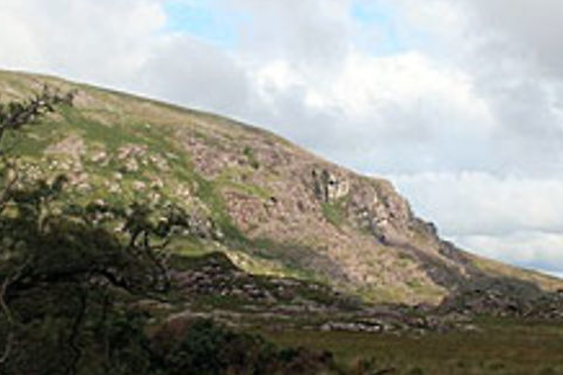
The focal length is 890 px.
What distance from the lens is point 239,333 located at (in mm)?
40501

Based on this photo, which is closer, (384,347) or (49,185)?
(49,185)

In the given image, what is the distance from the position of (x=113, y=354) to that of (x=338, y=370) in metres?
9.01

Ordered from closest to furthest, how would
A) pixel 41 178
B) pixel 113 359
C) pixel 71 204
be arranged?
1. pixel 41 178
2. pixel 71 204
3. pixel 113 359

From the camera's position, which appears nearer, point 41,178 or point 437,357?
point 41,178

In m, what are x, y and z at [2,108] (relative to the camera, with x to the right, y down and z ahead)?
(-4.23, -1.19, 13.51)

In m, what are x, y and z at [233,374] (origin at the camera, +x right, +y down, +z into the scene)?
(-1.90, 7.47, 35.19)

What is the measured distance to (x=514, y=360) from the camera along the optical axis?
39.9 meters

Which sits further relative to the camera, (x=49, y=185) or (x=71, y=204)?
(x=71, y=204)

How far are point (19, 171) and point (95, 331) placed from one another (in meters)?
19.0

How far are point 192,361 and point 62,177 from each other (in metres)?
19.1

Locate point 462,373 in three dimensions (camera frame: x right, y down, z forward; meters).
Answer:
(5.67, 5.82, 27.65)

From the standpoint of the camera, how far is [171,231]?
59.8 feet

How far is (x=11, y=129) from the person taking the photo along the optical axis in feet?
43.6

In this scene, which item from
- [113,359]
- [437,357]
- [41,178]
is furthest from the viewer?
[437,357]

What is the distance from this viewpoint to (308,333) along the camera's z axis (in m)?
58.7

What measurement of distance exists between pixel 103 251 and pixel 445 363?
2367cm

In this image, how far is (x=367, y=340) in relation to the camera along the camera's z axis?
53930 millimetres

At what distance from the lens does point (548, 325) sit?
76274 millimetres

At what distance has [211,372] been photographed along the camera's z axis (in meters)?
35.9

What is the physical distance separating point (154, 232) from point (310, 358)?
21.6 m

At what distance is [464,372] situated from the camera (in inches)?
1134

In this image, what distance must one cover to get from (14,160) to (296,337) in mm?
42283
